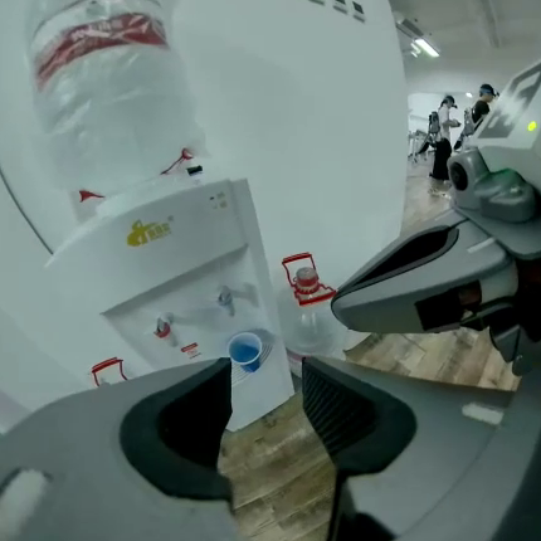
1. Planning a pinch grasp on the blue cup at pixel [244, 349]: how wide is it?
~0.071 m
